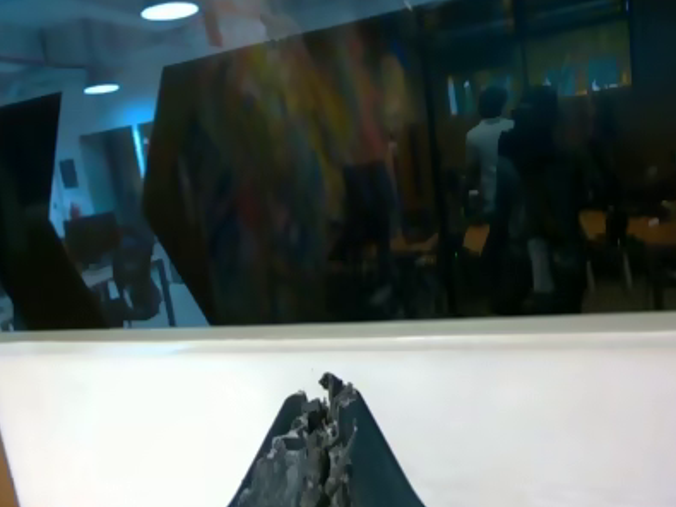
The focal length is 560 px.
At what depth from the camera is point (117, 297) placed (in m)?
1.026

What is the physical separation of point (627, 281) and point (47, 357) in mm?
968

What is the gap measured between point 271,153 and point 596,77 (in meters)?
0.484

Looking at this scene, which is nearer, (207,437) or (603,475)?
(603,475)

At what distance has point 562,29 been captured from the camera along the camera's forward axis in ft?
2.441

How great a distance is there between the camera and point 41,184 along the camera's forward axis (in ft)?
3.423

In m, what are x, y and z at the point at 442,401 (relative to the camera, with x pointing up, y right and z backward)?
(-0.204, 0.143, -0.781)

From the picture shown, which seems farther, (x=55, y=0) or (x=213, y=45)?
(x=55, y=0)

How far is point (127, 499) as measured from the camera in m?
1.010

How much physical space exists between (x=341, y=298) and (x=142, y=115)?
47.5 cm

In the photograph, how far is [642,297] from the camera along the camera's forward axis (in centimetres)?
77.1

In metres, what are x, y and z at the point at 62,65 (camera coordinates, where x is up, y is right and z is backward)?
(0.348, -0.511, -0.990)

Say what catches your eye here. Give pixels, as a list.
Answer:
- window (454, 153)

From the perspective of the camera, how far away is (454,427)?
0.783 m

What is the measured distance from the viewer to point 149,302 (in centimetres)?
100.9

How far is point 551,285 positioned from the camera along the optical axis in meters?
0.807

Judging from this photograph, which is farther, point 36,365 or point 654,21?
point 36,365

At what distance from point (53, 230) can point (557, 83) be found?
914 mm
